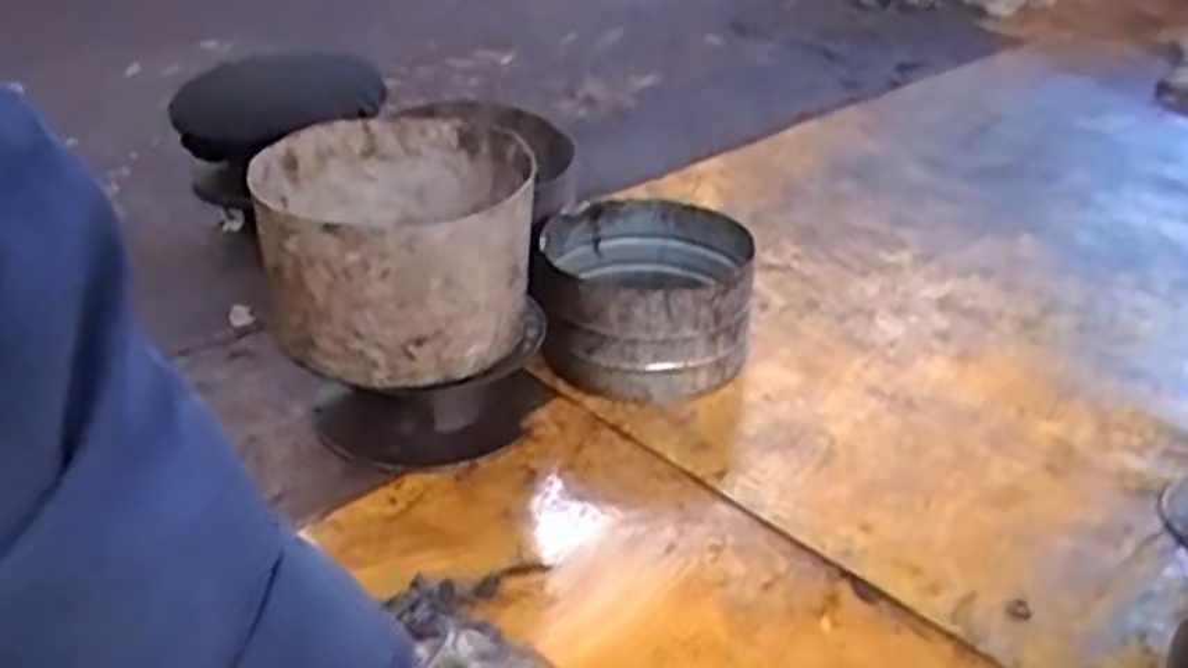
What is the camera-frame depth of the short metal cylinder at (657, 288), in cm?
132.0
